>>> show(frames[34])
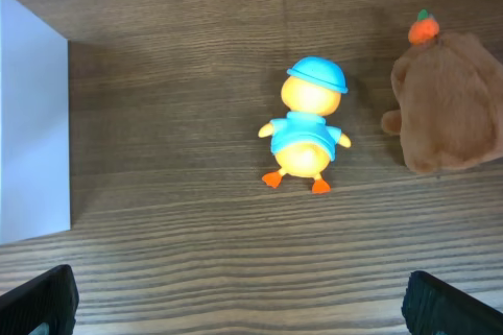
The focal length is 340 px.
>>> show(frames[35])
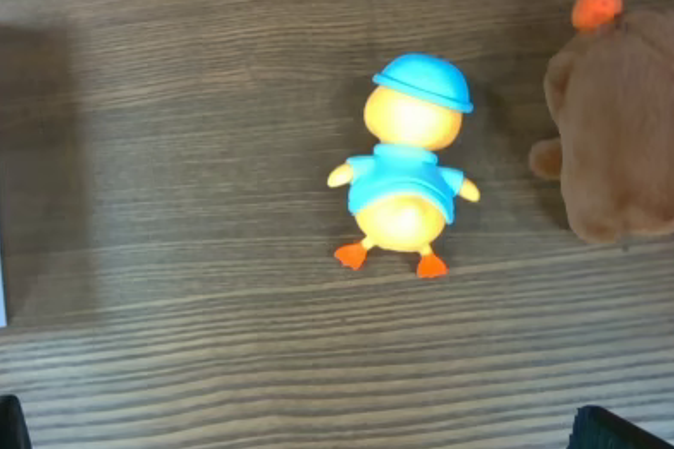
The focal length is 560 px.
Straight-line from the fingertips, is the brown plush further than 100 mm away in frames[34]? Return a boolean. true
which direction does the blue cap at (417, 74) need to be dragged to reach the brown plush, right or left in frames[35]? right
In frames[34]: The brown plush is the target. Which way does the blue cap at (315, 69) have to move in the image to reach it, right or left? right
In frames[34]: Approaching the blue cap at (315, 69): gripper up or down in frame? up
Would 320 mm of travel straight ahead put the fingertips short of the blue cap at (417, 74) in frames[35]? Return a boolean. false
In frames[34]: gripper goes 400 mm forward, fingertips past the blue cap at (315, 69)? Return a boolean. true
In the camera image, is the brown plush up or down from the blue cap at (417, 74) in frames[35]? down
